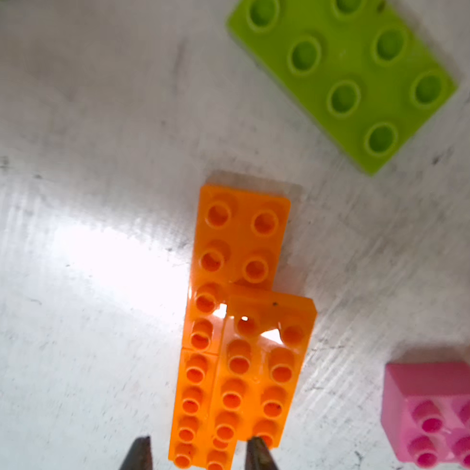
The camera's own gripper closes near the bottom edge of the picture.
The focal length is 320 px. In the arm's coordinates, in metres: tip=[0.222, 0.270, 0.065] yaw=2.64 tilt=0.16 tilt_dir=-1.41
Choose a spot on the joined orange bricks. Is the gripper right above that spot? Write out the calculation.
Joined orange bricks: at (240, 353)
Going straight down, the gripper lands at: (210, 381)
Error right in the picture ≈ 0.011 m
Error up in the picture ≈ 0.016 m
Picture right, in the arm's axes = (cos(yaw), sin(yaw)) = (cos(2.64), sin(2.64)) = (-0.877, 0.481)
Picture up, in the arm's axes = (-sin(yaw), cos(yaw)) = (-0.481, -0.877)
Move = error right * picture right + error up * picture up = 0.011 * (-0.877, 0.481) + 0.016 * (-0.481, -0.877) = (-0.017, -0.009) m
Goal = tip + move = (0.222, 0.270) + (-0.017, -0.009) = (0.205, 0.261) m
Distance to move = sqrt((-0.017)^2 + (-0.009)^2) = 0.019 m
Lined up (within 0.02 m)? 0.019 < 0.02, so yes
